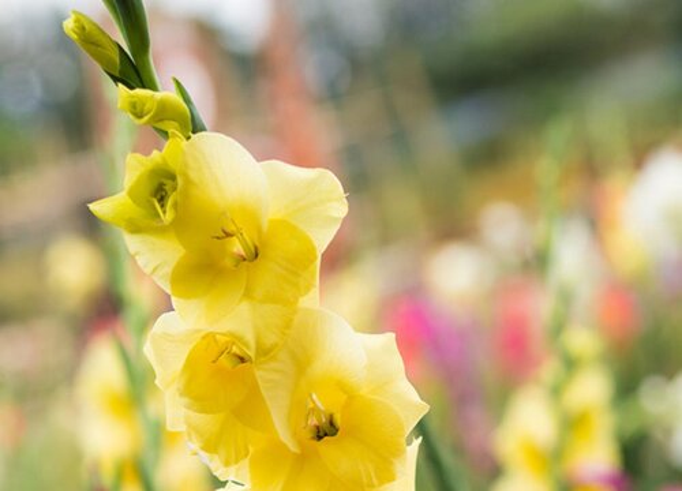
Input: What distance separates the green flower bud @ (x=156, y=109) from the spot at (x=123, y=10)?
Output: 5.9 centimeters or so.
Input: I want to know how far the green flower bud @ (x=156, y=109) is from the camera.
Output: The green flower bud @ (x=156, y=109) sits about 71.4 centimeters away.
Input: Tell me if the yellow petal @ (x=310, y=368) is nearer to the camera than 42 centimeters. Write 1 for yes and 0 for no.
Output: 0
